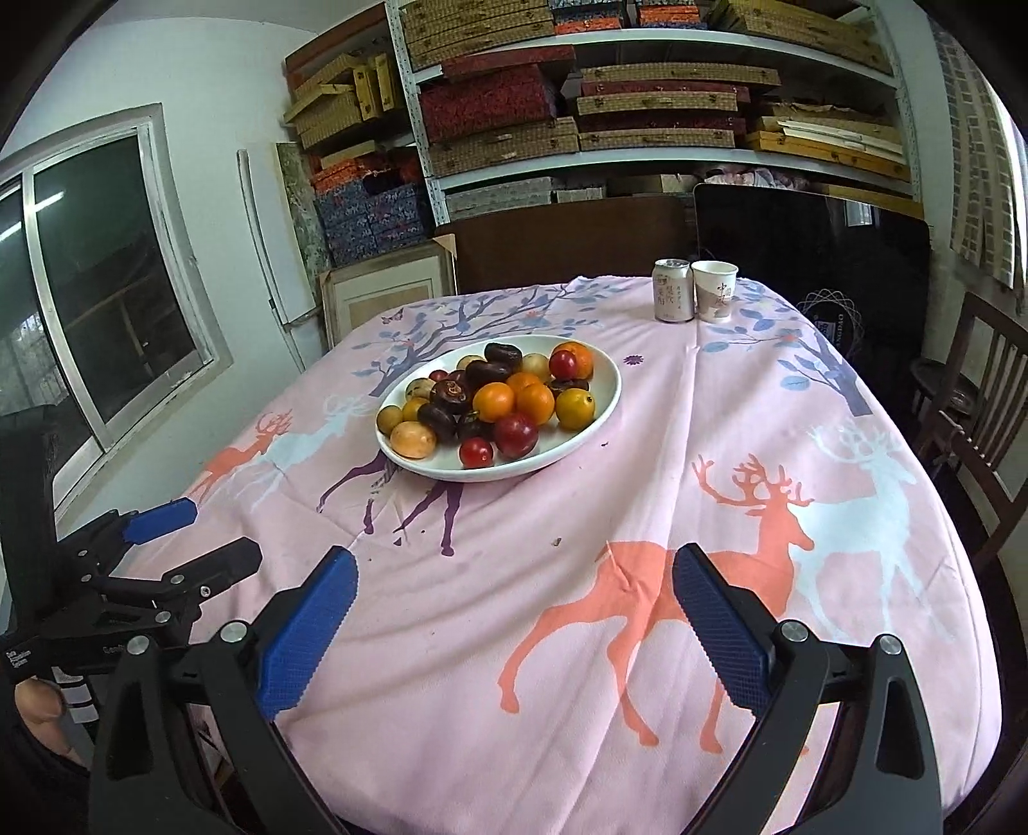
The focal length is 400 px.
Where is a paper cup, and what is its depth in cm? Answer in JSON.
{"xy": [712, 277], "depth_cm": 48.2}
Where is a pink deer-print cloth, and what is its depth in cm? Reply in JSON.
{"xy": [515, 670], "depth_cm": 19.3}
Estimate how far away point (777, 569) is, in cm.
20.7
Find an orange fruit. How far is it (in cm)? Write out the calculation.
Pixel: (494, 401)
Endpoints: (476, 411), (512, 390)
Apparent size = √((512 − 476)² + (411 − 390)²) = 42 px
Physical size ≈ 3.8 cm
Depth = focal length × physical size ÷ apparent size = 400 × 3.8 ÷ 42 = 36.2 cm
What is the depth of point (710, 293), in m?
0.501
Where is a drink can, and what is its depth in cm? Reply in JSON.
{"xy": [673, 277], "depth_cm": 51.1}
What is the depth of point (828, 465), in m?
0.260
